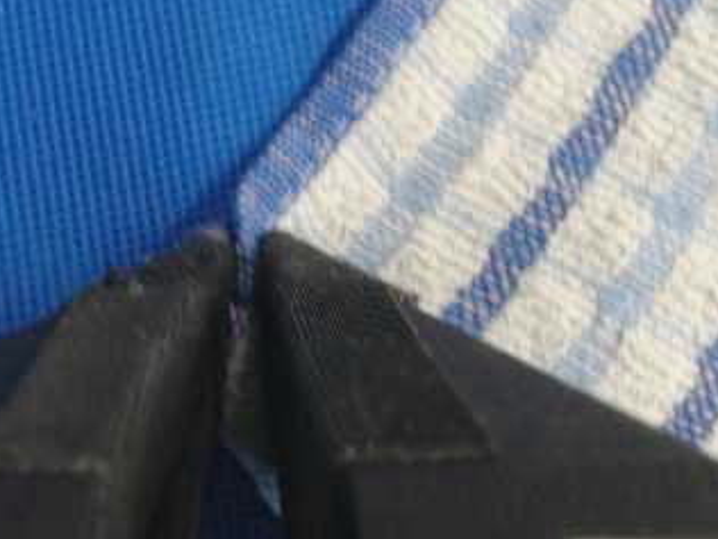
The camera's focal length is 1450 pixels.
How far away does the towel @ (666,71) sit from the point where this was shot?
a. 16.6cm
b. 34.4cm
a
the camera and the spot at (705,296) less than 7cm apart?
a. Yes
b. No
b
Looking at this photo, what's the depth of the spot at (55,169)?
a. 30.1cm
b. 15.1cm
b
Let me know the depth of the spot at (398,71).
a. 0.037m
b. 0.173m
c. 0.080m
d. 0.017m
b
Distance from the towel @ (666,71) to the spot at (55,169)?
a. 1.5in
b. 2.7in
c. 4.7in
b
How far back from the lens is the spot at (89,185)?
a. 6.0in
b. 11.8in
a
